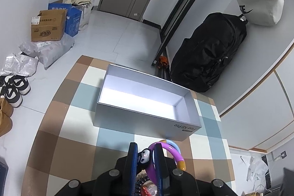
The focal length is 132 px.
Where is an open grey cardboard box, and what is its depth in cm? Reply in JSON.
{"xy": [145, 117], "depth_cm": 19.0}
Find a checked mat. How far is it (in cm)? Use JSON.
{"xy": [64, 140], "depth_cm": 17.2}
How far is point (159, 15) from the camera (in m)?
1.824
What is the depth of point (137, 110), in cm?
26.1
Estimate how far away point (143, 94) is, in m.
0.281
